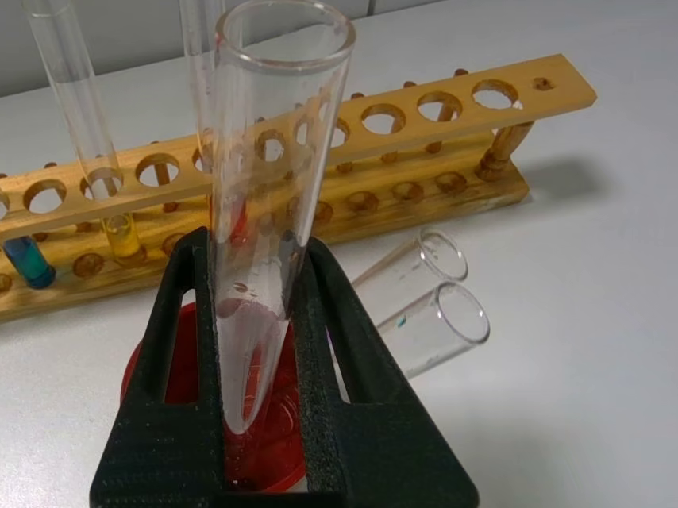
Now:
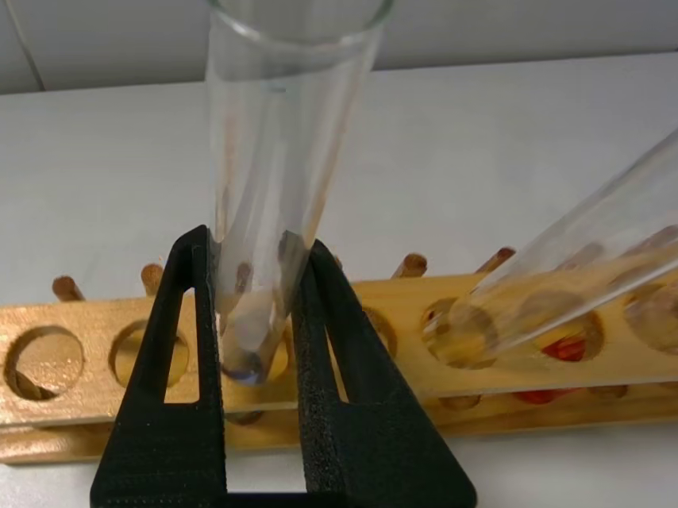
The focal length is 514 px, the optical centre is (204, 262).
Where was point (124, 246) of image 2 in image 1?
out of view
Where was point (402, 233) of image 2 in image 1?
hidden
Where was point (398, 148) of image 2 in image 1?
[158, 112]
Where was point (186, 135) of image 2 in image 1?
[11, 128]
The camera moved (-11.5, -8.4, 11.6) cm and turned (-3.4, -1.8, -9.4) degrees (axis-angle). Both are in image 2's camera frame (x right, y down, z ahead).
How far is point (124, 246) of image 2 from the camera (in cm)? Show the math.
Match in image 1: out of view, so can't triangulate
Depth by eye ≈ 27.3 cm
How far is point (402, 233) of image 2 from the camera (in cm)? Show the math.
Match in image 1: hidden, so can't triangulate
Depth by eye ≈ 26.7 cm
